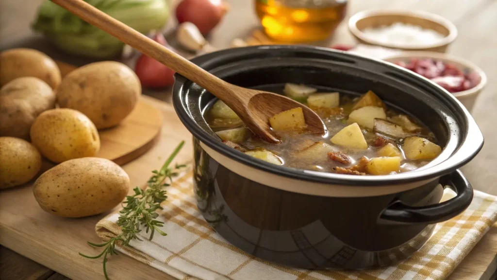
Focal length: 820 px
Next, the distance between the spot at (157, 238) and the rosemary sprig located at (140, 211). In inches, please.
Answer:
About 1.1 inches.
How much more remote from the camera is the bowl of red beans located at (446, 73) than the spot at (157, 238)? In inches, please.
Answer:
About 7.9 inches.
Can you tell how far the black ceramic pot located at (327, 198) is from the camera? In inches, please.
Answer:
About 24.4 inches.
Of the raw potato located at (81, 187) and the white ceramic bowl located at (458, 63), which one is farther from the camera?
Answer:
The white ceramic bowl.
Let me check the distance from the raw potato located at (81, 187) to the black ceramic pot located at (327, 198). In inches, please.
Answer:
About 8.7 inches.
How far off is the bowl of red beans located at (446, 73) from the white ceramic bowl located at (458, 63)? In inches, please.
Answer:
About 1.1 inches.
which is nearer, the spot at (41, 61) or the spot at (189, 228)
Answer:
The spot at (189, 228).
